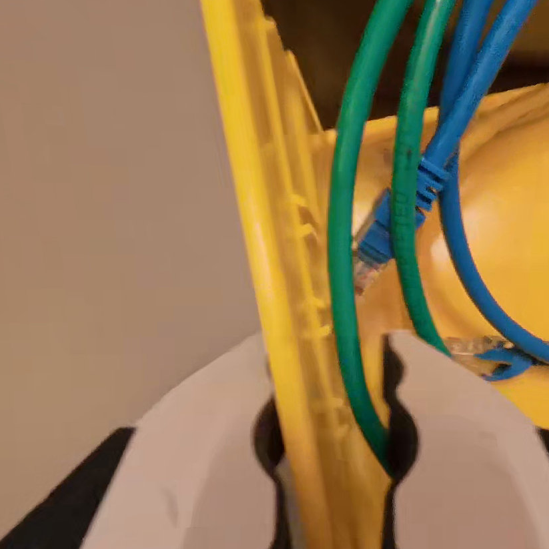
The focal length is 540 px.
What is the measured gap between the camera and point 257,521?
7.2cm

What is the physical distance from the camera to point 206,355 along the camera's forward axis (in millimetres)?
204

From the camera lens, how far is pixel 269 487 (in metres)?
0.078

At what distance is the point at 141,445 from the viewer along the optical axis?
0.089 metres

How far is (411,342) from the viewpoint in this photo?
115mm

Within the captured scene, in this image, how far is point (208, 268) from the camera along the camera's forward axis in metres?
0.210

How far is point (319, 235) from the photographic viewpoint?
136mm

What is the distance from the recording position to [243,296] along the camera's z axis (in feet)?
0.674
